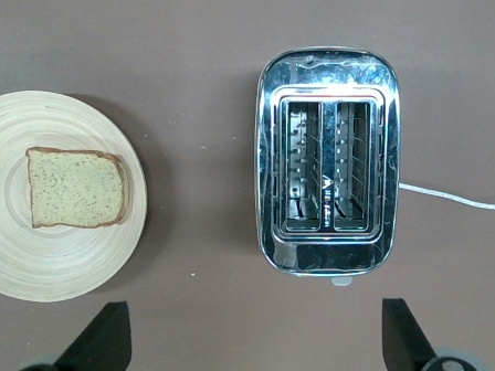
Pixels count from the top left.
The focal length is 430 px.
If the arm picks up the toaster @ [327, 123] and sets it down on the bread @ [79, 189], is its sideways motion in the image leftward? yes
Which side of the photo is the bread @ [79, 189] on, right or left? left
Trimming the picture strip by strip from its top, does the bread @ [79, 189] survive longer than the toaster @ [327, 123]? yes
